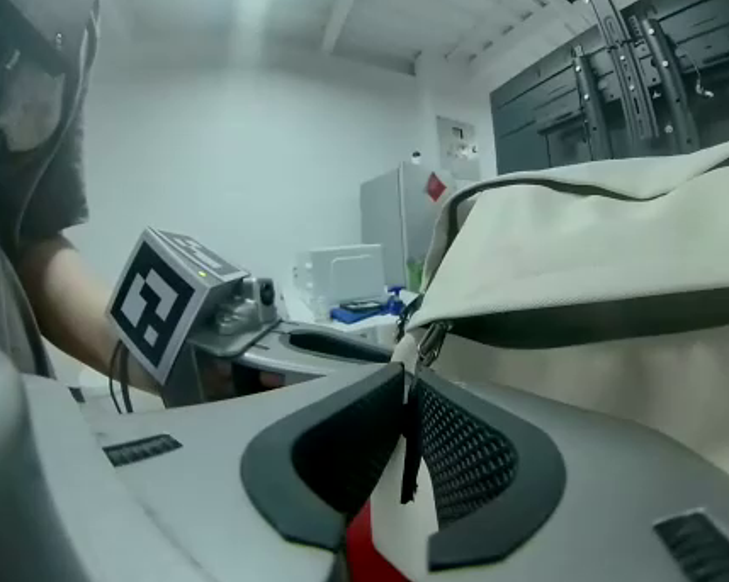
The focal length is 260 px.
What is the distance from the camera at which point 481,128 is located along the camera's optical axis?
2028 mm

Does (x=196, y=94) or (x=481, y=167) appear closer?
(x=196, y=94)

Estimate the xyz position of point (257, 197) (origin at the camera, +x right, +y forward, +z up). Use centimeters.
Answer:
(-81.0, 178.6, 65.4)

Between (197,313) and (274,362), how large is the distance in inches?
1.96

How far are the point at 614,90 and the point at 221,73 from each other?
2.487 meters

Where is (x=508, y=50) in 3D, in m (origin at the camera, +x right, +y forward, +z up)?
(1.246, 1.427, 2.162)

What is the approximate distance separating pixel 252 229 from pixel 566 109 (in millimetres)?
1946

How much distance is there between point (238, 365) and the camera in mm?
149

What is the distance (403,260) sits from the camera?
1.567 m

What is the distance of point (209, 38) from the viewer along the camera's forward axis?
1.402 metres

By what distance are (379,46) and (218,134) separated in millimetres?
1687

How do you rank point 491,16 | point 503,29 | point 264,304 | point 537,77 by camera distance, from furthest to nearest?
1. point 503,29
2. point 491,16
3. point 537,77
4. point 264,304

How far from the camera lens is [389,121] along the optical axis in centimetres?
193.6

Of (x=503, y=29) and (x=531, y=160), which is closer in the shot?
(x=531, y=160)

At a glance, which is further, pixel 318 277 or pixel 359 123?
pixel 359 123

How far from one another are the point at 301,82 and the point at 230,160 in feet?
2.880

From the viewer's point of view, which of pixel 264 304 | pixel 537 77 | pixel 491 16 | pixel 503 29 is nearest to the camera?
pixel 264 304

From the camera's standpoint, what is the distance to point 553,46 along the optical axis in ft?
4.377

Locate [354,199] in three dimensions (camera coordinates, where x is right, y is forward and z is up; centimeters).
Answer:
(-9.7, 196.7, 72.3)

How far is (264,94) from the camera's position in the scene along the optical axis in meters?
1.639

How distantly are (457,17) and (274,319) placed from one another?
2651 millimetres

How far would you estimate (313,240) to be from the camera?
1.936 metres

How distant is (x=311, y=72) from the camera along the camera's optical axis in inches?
66.75
